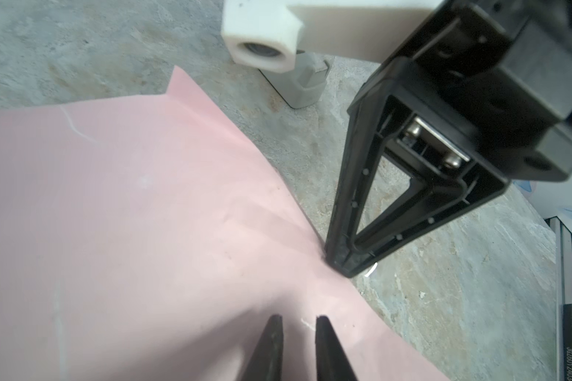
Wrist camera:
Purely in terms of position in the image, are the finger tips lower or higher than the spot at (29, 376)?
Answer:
higher
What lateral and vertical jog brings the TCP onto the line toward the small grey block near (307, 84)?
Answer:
right by 0.6cm; up by 5.9cm
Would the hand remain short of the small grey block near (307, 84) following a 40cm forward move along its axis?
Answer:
nope
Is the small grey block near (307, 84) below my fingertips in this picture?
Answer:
nope
